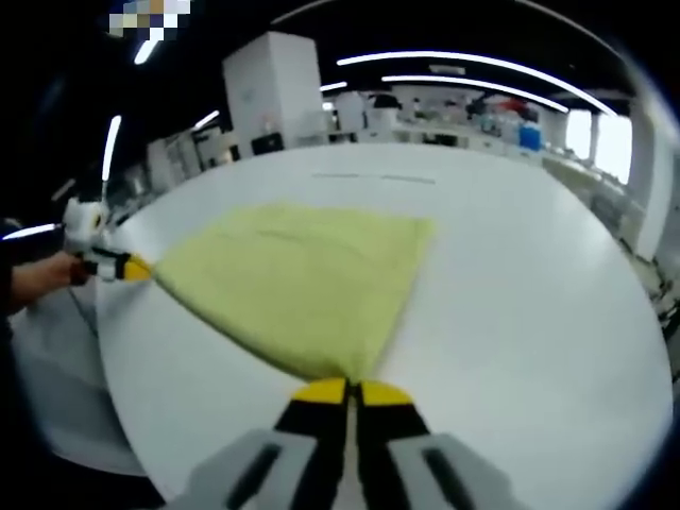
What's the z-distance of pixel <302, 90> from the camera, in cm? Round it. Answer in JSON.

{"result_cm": 221}

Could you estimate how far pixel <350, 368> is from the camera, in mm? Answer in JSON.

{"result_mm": 120}

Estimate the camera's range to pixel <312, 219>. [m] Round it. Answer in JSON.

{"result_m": 0.30}

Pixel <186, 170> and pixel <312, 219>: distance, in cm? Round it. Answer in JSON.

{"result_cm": 653}

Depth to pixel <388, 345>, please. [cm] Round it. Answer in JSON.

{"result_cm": 14}

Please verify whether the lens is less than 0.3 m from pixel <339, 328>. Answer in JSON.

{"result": true}

